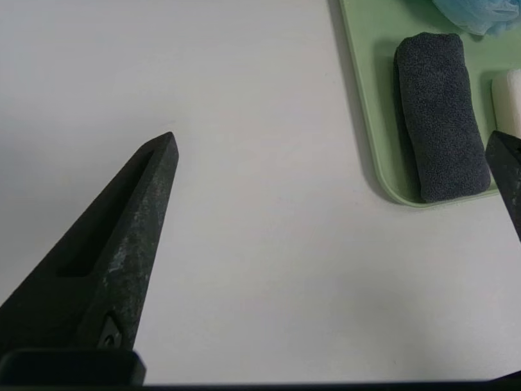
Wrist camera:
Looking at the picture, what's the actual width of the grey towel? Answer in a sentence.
In reality, the grey towel is 4.8 cm wide.
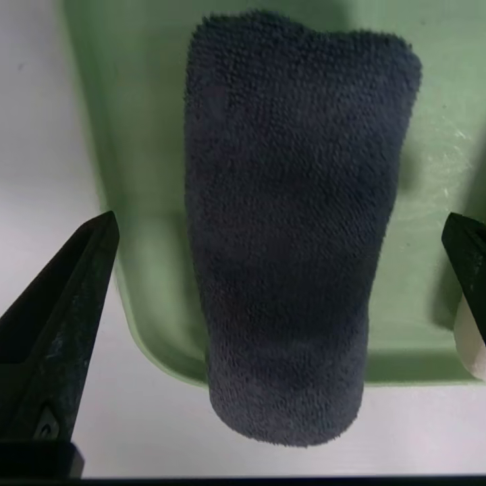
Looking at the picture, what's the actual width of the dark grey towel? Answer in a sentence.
In reality, the dark grey towel is 4.9 cm wide.
